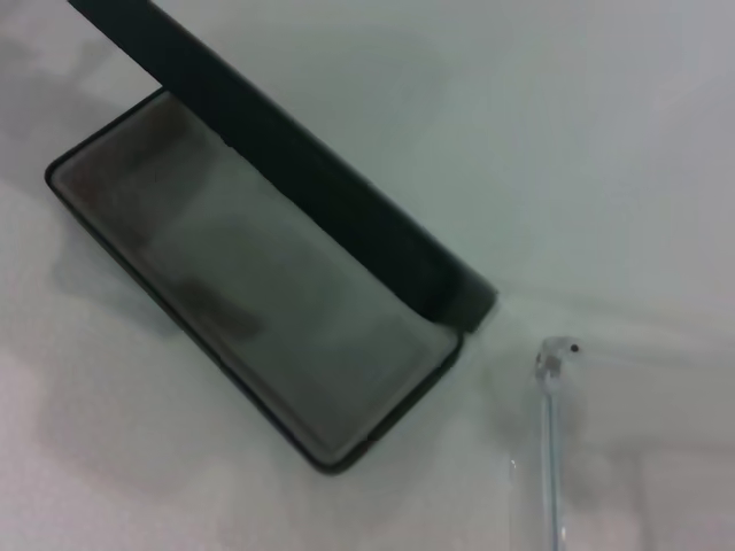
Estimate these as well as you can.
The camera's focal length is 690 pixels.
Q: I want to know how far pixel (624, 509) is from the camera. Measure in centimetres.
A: about 21.9 centimetres
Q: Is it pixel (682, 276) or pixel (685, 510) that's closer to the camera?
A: pixel (685, 510)
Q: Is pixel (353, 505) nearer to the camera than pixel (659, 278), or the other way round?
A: pixel (353, 505)
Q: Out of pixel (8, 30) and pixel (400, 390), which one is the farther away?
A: pixel (8, 30)
